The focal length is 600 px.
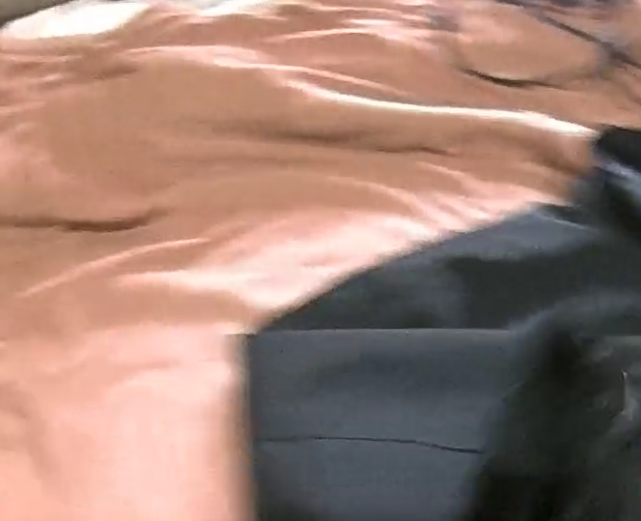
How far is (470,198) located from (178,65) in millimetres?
297

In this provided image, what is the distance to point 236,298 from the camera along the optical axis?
37.8cm

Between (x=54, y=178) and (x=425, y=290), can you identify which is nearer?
(x=425, y=290)

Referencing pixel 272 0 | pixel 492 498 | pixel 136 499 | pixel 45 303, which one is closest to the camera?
pixel 492 498

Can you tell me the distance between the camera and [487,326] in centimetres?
28.8

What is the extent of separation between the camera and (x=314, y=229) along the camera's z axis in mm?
407

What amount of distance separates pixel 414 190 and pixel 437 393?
0.596 feet

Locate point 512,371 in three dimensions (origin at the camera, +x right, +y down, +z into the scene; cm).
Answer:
(8.7, 5.0, 25.8)

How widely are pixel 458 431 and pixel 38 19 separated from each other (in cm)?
73.7

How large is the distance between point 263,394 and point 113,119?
1.117 ft

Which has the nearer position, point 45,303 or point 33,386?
point 33,386

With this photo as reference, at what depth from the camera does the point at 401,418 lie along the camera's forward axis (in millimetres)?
254

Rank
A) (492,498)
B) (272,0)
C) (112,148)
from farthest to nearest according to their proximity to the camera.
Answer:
(272,0) → (112,148) → (492,498)

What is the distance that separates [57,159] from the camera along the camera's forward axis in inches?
20.40

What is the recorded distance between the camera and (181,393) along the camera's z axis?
13.11 inches

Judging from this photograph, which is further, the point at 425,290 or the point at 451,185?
the point at 451,185

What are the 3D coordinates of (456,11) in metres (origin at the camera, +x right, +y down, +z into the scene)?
(0.106, -0.228, 0.491)

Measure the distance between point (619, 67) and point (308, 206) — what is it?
0.270m

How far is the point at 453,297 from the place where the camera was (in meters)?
0.305

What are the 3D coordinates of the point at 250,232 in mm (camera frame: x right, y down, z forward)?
(-50, -21, 421)

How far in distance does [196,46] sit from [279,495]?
44.2cm

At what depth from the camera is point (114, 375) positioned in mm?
358

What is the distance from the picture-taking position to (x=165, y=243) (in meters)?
0.441
